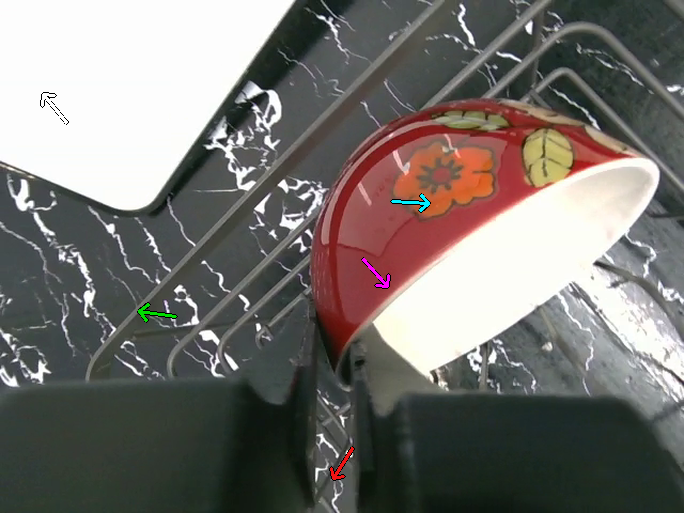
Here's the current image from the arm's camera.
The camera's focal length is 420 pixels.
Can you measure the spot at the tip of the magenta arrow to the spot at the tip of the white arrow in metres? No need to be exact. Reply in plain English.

Just about 0.22 meters.

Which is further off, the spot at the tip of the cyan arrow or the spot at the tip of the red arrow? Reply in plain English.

The farther one is the spot at the tip of the red arrow.

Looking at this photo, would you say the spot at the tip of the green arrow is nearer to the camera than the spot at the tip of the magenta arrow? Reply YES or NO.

NO

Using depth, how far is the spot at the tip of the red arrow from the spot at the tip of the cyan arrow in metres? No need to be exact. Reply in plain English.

Close to 0.21 meters.

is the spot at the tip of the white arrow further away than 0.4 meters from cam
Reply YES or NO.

NO

